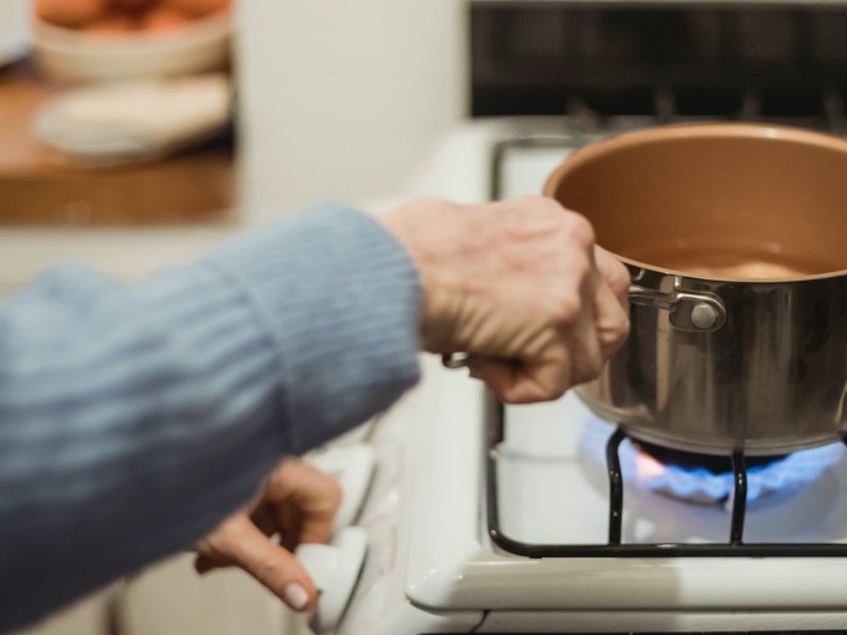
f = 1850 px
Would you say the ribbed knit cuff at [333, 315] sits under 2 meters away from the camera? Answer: Yes
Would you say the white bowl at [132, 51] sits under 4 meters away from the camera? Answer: Yes
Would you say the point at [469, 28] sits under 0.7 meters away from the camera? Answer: No
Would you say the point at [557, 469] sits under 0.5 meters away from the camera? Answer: No
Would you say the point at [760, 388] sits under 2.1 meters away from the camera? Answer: Yes
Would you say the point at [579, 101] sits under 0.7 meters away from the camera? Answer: No
